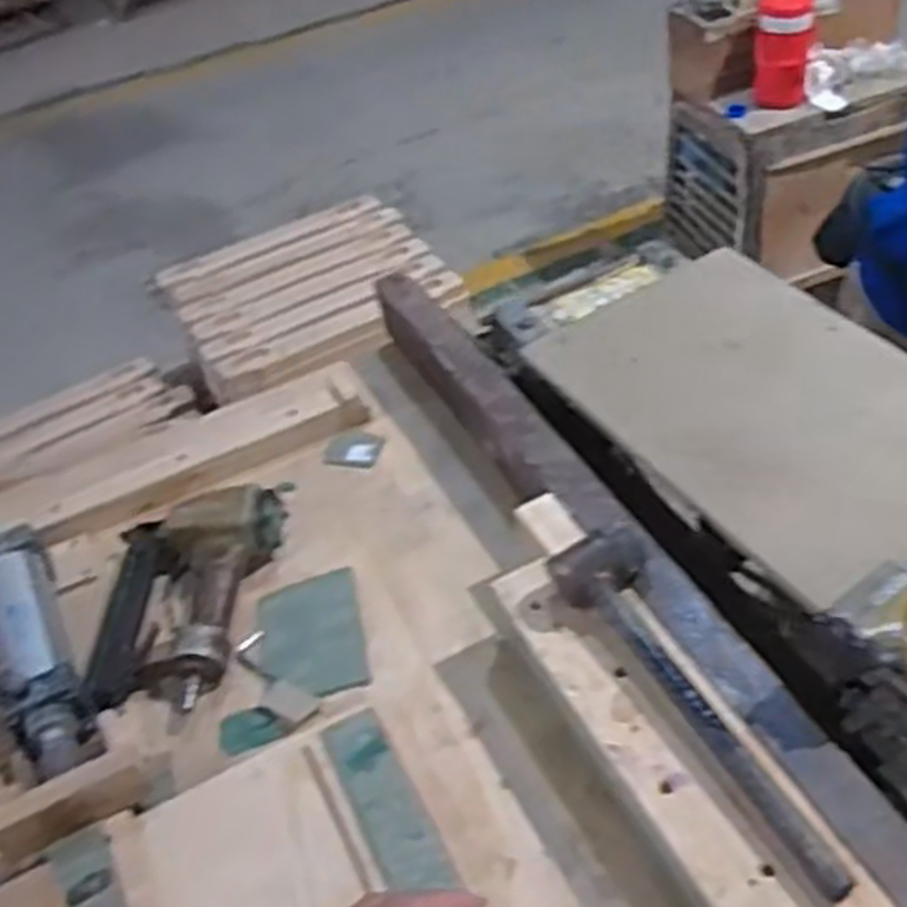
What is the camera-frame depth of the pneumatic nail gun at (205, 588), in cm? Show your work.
Opposite edges: (244, 483), (184, 711)
Actual span across the line of sight ≈ 22.4 cm
Span in pixels = √((244 - 184)² + (711 - 483)²) = 236 px
Focal length ≈ 1030 px
Depth = focal length × actual span / span in pixels = 1030 × 22.4 / 236 = 97.8 cm
